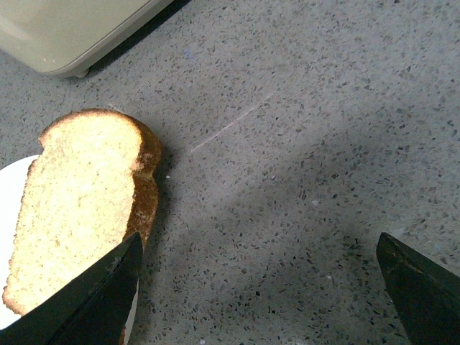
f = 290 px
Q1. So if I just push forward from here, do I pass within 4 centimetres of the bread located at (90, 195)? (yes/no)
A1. No

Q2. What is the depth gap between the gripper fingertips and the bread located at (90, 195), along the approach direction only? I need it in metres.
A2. 0.059 metres

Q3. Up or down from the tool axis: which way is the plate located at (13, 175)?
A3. Down

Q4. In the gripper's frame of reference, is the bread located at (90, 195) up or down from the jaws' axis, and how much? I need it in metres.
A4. 0.022 metres down

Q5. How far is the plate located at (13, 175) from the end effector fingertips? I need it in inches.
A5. 8.0 inches

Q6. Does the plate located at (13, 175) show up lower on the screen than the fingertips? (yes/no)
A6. No

